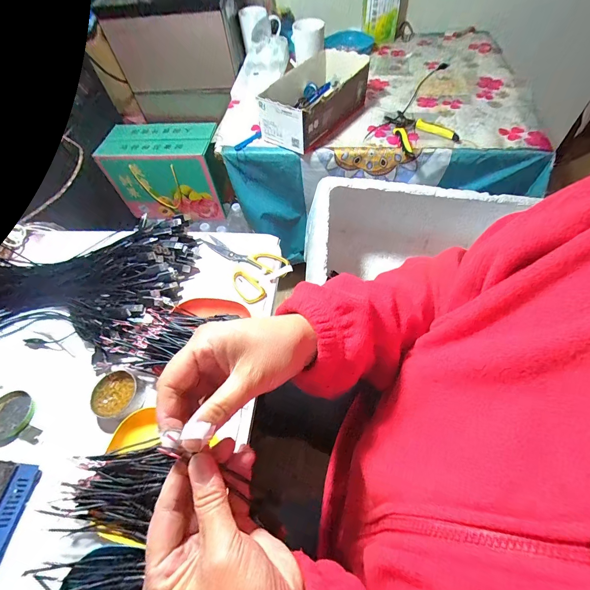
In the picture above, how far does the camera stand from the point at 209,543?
17.8 centimetres

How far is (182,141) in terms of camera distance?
0.860 meters

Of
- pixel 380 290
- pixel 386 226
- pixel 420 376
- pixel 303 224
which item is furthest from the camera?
pixel 303 224

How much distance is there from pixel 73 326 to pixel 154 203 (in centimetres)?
59.7

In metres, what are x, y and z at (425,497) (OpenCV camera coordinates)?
(0.090, 0.140, 0.212)

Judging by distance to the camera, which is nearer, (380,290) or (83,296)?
(380,290)

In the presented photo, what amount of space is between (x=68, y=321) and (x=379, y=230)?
0.700 meters

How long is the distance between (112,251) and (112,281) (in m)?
0.063

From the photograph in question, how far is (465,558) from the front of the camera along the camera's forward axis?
18.0cm

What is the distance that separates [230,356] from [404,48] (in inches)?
41.28

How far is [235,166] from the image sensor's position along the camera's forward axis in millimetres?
728

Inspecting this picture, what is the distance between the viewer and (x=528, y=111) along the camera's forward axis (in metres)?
0.790

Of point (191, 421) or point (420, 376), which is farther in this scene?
point (420, 376)

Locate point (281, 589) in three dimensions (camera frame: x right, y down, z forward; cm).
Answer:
(-0.8, 17.2, 18.0)

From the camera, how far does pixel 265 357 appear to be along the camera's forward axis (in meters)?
0.226

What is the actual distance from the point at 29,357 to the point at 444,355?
0.596m

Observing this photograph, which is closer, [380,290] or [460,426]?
[460,426]

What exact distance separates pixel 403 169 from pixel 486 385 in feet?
1.900

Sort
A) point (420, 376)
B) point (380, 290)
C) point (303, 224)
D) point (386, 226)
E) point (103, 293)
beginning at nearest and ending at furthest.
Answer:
1. point (420, 376)
2. point (380, 290)
3. point (103, 293)
4. point (386, 226)
5. point (303, 224)

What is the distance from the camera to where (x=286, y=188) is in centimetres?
77.3

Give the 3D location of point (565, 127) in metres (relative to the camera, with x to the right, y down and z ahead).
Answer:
(0.999, -0.621, 1.136)

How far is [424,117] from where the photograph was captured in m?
0.692

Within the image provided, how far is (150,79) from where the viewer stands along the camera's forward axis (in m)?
0.859
